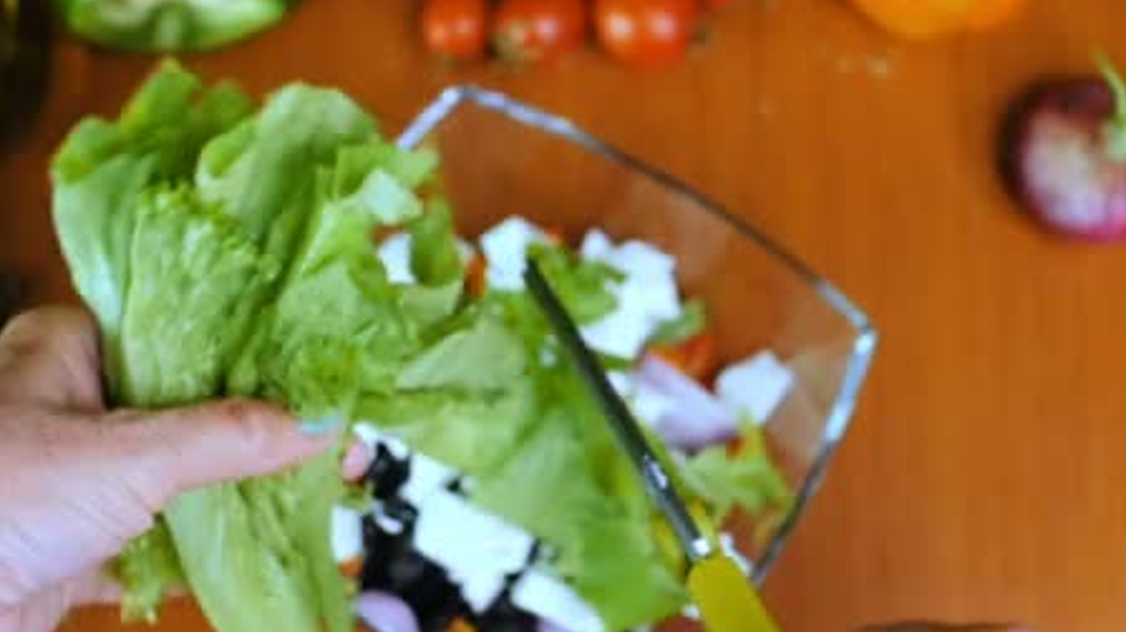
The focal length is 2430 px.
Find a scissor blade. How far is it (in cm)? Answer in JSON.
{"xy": [618, 416], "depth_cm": 78.2}
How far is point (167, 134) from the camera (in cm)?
73.3
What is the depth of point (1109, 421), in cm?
91.4
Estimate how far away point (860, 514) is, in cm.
90.0
